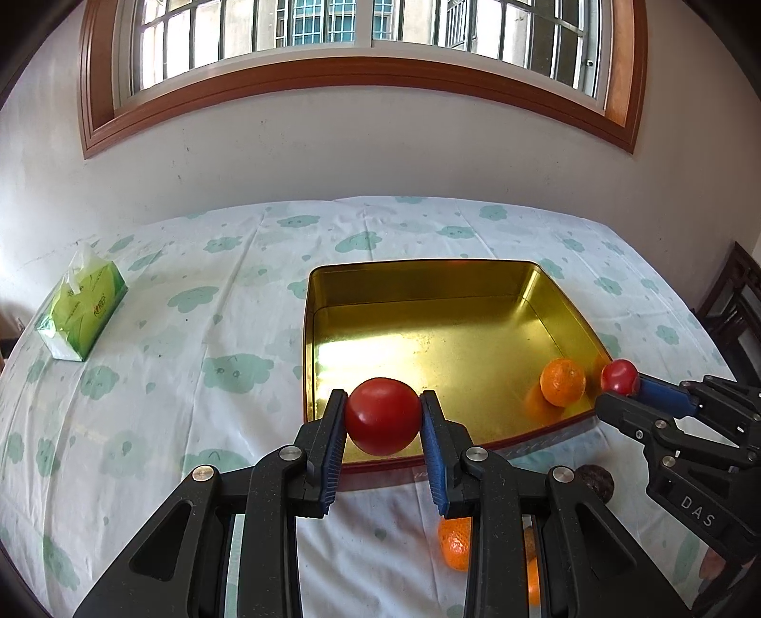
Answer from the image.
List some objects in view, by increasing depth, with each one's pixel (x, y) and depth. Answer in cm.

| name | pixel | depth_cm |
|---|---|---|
| orange fruit | [454, 535] | 11.7 |
| orange fruit | [562, 381] | 19.6 |
| orange fruit | [536, 407] | 21.2 |
| gold metal tray | [480, 334] | 27.0 |

